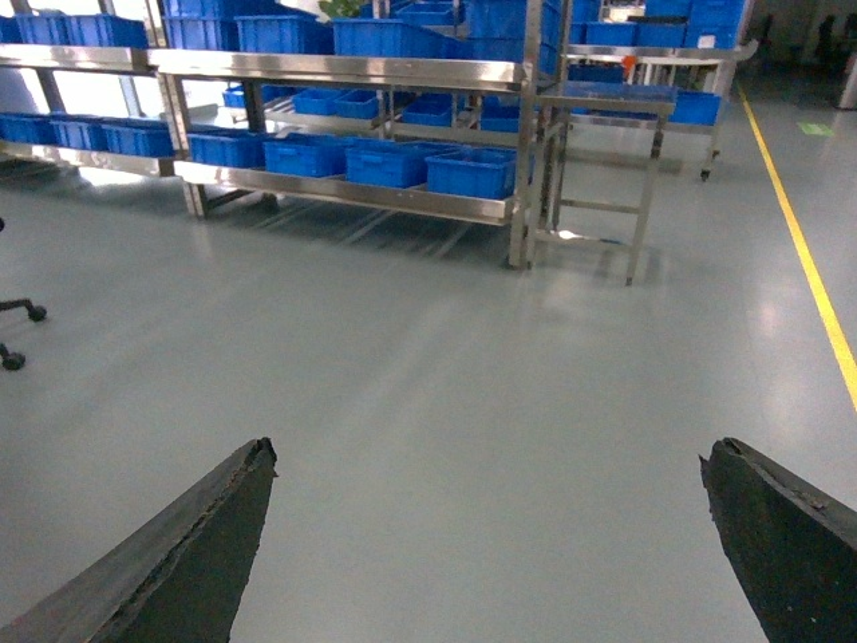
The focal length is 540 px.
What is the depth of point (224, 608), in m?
0.083
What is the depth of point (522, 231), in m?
2.470
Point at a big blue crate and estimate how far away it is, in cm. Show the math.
Location: (480, 173)
Endpoints: (427, 174), (514, 174)
Apparent size = 514 - 427 = 87 px
Physical size ≈ 38.8 cm
Depth = focal length * physical size / apparent size = 540 * 38.8 / 87 = 240.8 cm
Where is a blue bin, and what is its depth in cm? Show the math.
Location: (102, 30)
Endpoints: (68, 29), (144, 32)
Apparent size = sqrt((144 - 68)^2 + (32 - 29)^2) = 76 px
Physical size ≈ 37.4 cm
Depth = focal length * physical size / apparent size = 540 * 37.4 / 76 = 265.7 cm
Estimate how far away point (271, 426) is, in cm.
159.9
